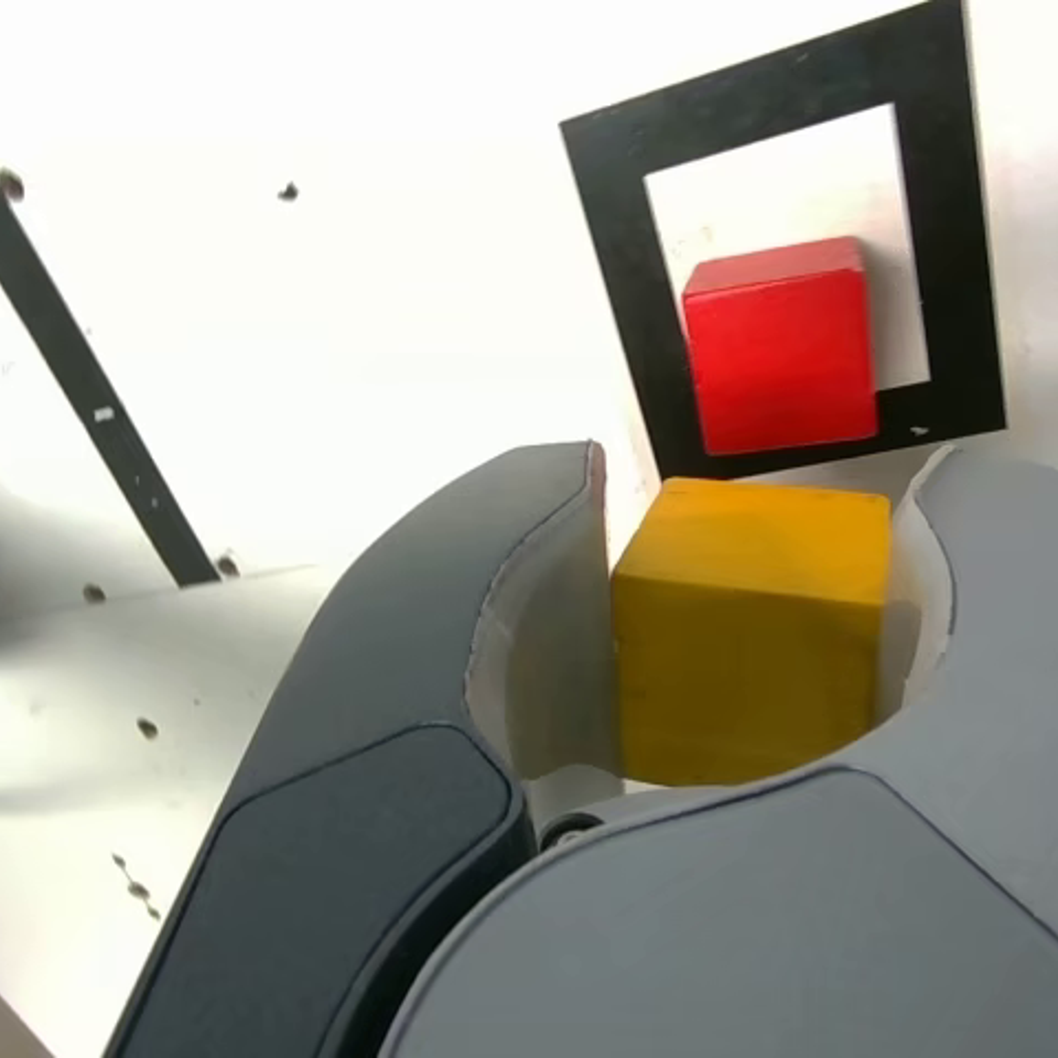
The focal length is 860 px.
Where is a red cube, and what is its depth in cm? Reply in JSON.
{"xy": [774, 318], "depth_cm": 19.2}
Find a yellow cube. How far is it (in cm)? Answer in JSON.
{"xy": [702, 662], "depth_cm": 12.3}
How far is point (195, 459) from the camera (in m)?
0.290
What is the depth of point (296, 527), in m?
0.296
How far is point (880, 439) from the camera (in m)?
0.241
